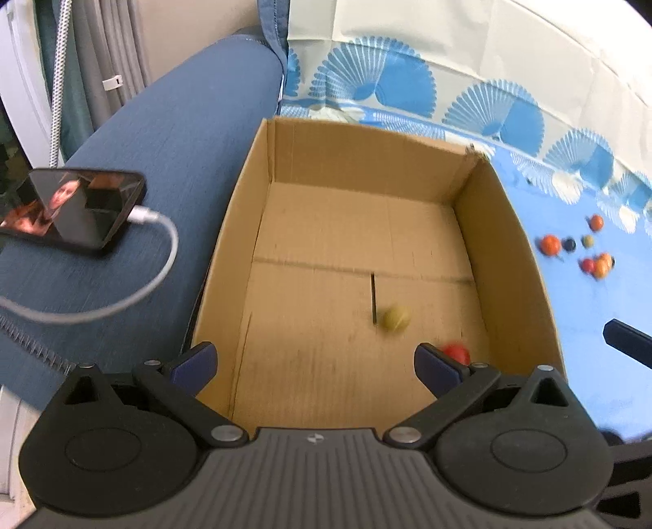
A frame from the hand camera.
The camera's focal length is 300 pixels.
Width-wise, the yellow-green fruit at (395, 320) comes in at 3.1 centimetres.
The yellow-green fruit at (395, 320) sits 29.4 centimetres from the camera.
Of the cardboard box and the phone, the one in front from the camera's view is the phone.
